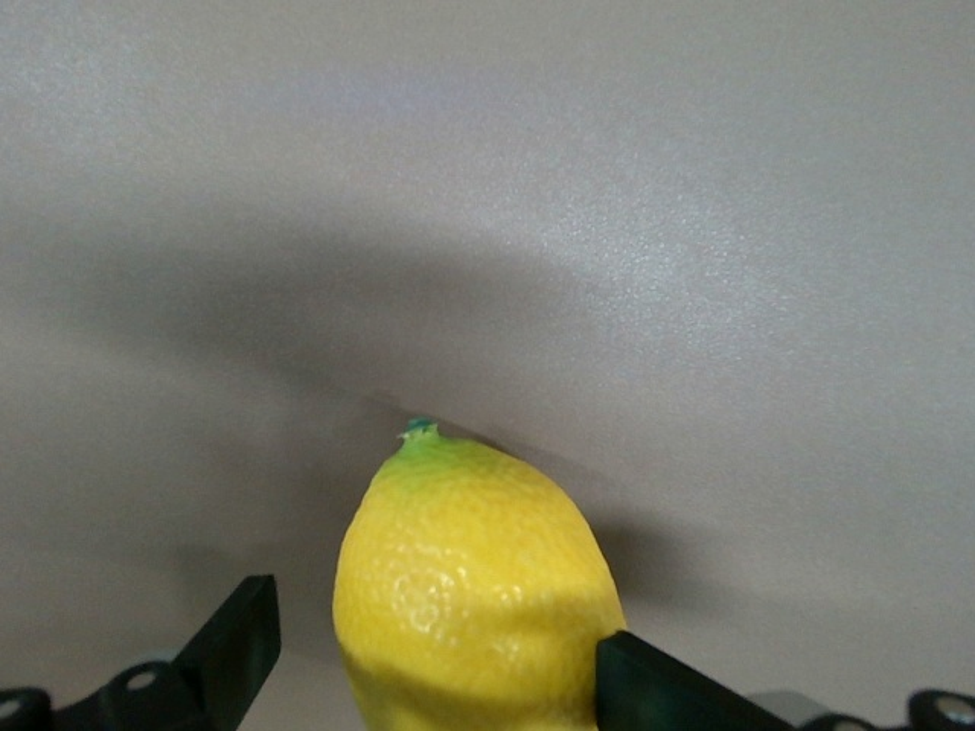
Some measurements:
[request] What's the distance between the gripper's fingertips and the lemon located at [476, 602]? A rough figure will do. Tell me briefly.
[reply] The lemon located at [476, 602] is located 5 cm from the end effector's fingertips.
